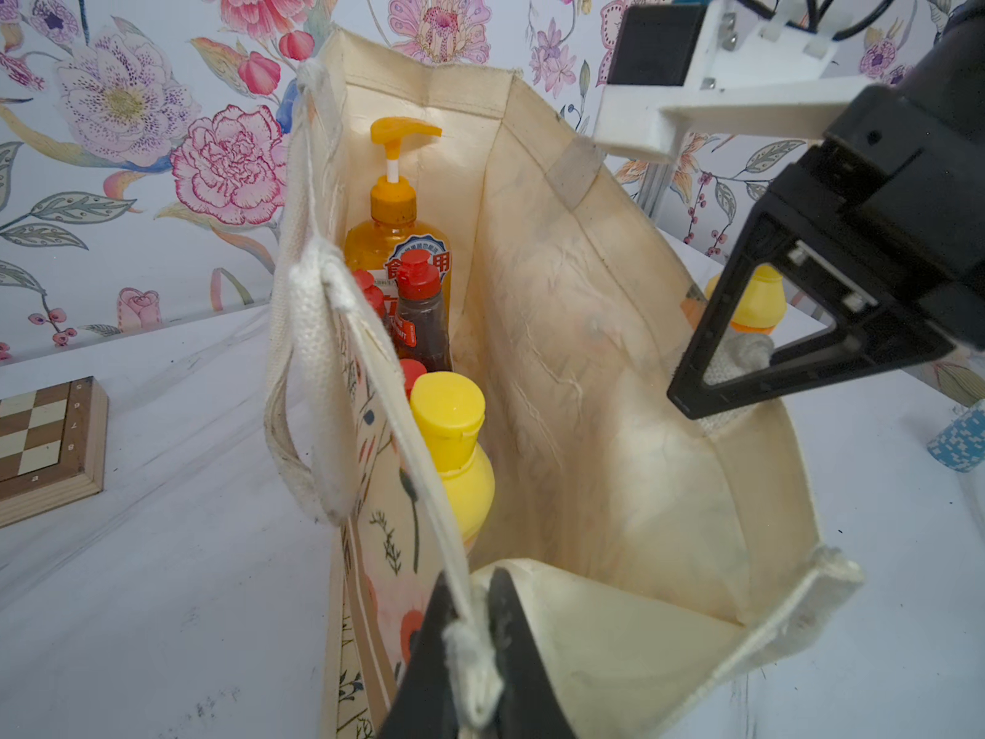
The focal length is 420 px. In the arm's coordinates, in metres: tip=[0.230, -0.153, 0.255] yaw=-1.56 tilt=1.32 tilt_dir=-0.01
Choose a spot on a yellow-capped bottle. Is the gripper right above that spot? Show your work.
Yellow-capped bottle: pixel (447, 404)
Spot straight below the gripper: (477, 594)
Gap right in the picture ≈ -0.009 m
Gap up in the picture ≈ 0.061 m
Picture right, in the arm's axes = (cos(yaw), sin(yaw)) = (cos(-1.56), sin(-1.56)) = (0.011, -1.000)
Picture up, in the arm's axes = (-sin(yaw), cos(yaw)) = (1.000, 0.011)
Move = gap right · picture right + gap up · picture up = -0.009 · (0.011, -1.000) + 0.061 · (1.000, 0.011) = (0.061, 0.010) m
Target = tip + move = (0.230, -0.153) + (0.061, 0.010) = (0.291, -0.143) m
Length of the move = √(0.061² + 0.010²) = 0.062 m
Lined up (within 0.02 m)? 0.062 ≥ 0.02, so no
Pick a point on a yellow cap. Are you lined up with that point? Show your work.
Yellow cap: pixel (394, 196)
Spot straight below the gripper: (477, 594)
Gap right in the picture ≈ -0.060 m
Gap up in the picture ≈ 0.266 m
Picture right, in the arm's axes = (cos(yaw), sin(yaw)) = (cos(-1.56), sin(-1.56)) = (0.011, -1.000)
Picture up, in the arm's axes = (-sin(yaw), cos(yaw)) = (1.000, 0.011)
Move = gap right · picture right + gap up · picture up = -0.060 · (0.011, -1.000) + 0.266 · (1.000, 0.011) = (0.265, 0.063) m
Target = tip + move = (0.230, -0.153) + (0.265, 0.063) = (0.495, -0.090) m
Length of the move = √(0.265² + 0.063²) = 0.272 m
Lined up (within 0.02 m)? 0.272 ≥ 0.02, so no
